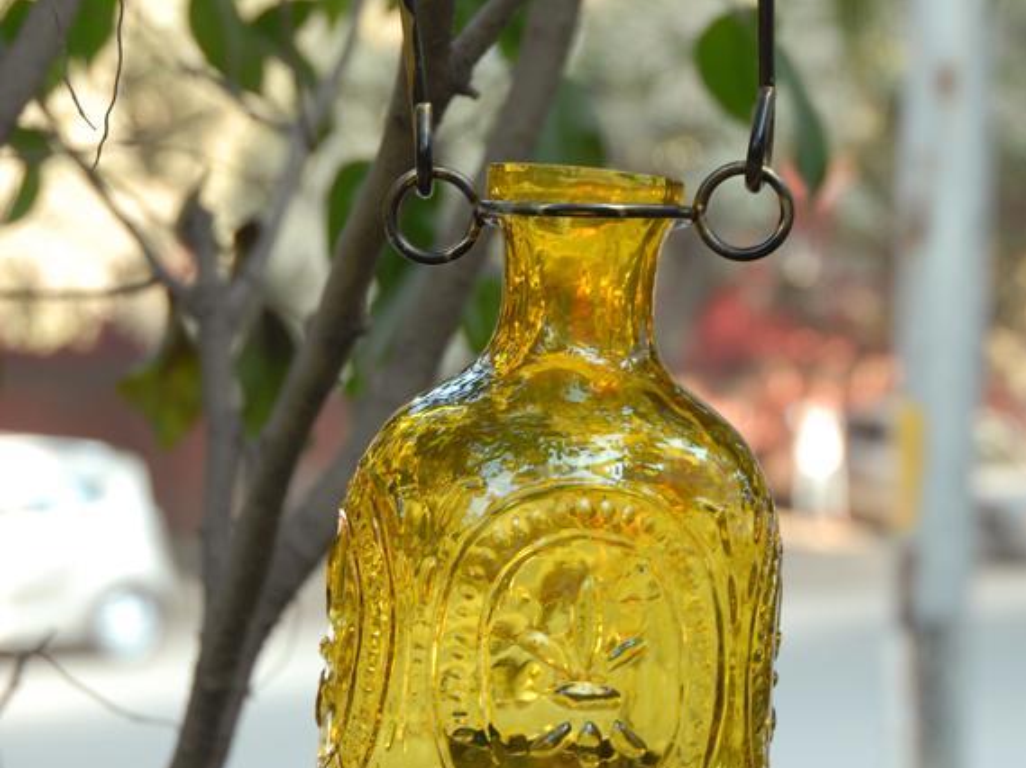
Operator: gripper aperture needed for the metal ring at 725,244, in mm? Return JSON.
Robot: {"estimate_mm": 22}
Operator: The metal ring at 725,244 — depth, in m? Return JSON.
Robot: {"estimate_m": 0.684}
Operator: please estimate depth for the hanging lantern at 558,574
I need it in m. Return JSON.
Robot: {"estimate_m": 0.663}
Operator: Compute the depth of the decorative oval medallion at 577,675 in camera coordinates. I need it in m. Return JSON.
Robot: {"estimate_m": 0.663}
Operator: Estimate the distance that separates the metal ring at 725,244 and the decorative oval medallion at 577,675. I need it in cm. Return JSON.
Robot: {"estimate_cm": 9.9}
